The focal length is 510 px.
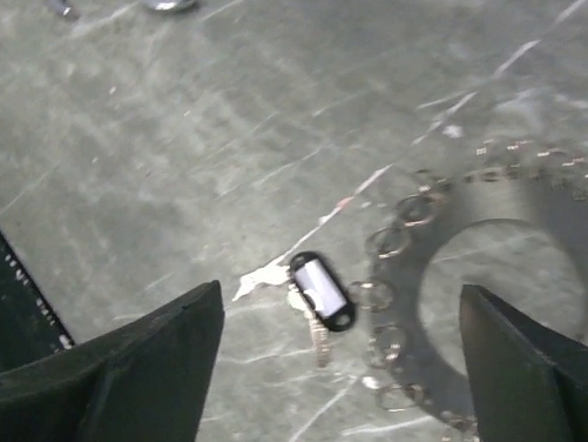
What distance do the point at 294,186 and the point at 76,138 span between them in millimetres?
146

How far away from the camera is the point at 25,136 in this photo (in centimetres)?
35.1

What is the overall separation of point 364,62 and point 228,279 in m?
0.145

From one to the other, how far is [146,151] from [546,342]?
27.7 cm

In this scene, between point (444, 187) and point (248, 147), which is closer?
point (444, 187)

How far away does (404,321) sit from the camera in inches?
10.52

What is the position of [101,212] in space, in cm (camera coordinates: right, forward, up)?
(-11.7, 33.0, 0.5)

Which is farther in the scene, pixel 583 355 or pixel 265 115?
pixel 265 115

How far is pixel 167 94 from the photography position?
12.57 inches

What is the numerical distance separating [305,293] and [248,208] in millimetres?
60

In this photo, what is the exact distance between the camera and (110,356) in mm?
96

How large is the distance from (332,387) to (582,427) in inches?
8.86

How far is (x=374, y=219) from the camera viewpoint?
27.5cm

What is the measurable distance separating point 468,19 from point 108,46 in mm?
218

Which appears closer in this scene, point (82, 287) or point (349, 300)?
point (349, 300)

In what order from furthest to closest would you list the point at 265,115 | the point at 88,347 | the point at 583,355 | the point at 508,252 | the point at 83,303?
1. the point at 83,303
2. the point at 265,115
3. the point at 508,252
4. the point at 88,347
5. the point at 583,355

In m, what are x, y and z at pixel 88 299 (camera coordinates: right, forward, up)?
(-0.125, 0.330, -0.048)

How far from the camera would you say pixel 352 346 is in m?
0.276

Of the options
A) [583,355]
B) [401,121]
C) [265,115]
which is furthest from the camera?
[265,115]

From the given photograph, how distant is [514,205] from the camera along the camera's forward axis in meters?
0.252

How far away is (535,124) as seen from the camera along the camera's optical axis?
0.822 ft

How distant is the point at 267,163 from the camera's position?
0.973ft

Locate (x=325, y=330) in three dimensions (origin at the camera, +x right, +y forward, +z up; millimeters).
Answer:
(18, 280, -61)
